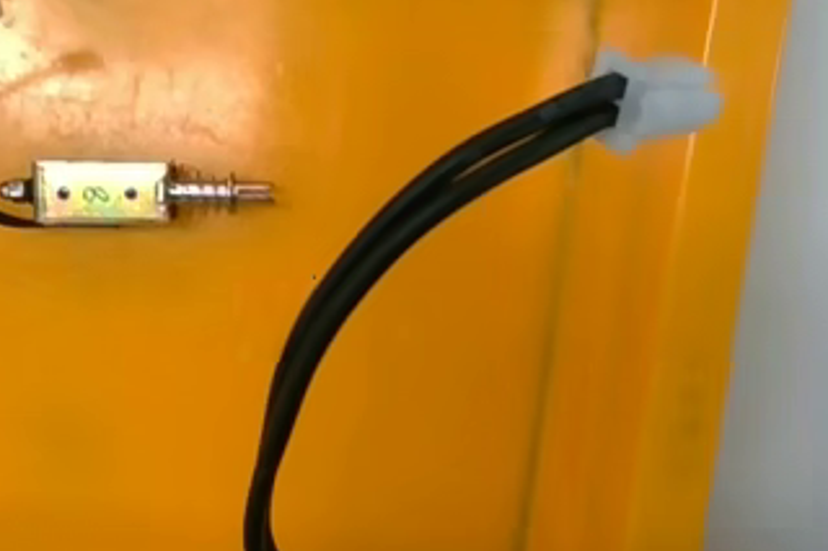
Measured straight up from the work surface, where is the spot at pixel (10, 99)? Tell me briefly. It's 0 mm up.
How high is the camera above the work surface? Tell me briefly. It's 252 mm up.
